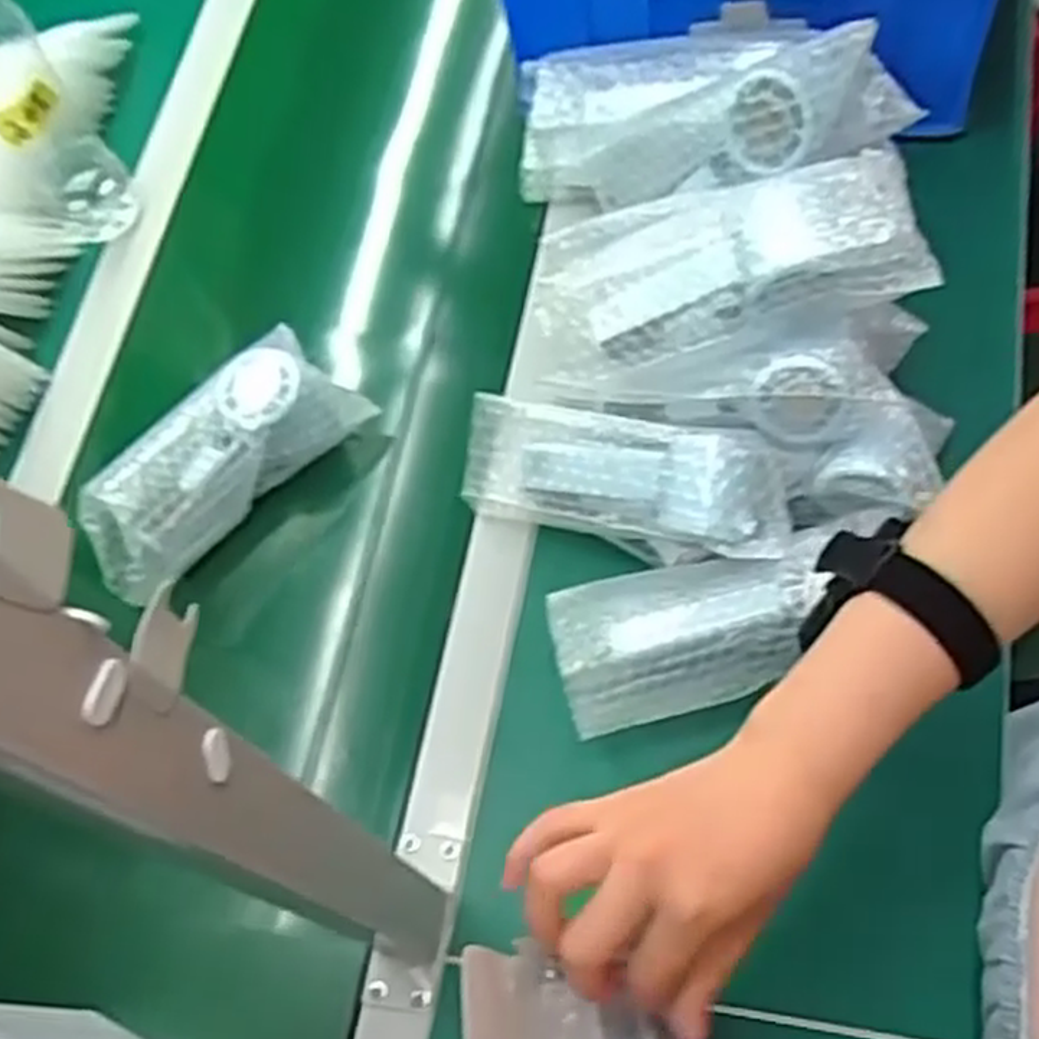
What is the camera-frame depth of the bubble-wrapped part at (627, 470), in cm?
66.5
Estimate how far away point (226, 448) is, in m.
0.675
